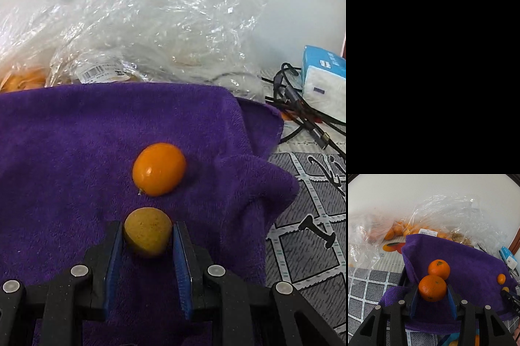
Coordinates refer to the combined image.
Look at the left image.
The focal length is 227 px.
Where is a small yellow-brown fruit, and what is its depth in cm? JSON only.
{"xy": [148, 231], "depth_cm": 10.8}
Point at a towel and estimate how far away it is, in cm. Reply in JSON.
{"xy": [55, 177], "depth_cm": 16.6}
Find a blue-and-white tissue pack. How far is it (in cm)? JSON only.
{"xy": [332, 86], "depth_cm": 18.7}
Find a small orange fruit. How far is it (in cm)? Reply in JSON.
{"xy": [159, 168], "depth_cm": 13.6}
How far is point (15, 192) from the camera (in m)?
0.159
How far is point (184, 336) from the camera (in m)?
0.090
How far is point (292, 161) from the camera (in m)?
0.162
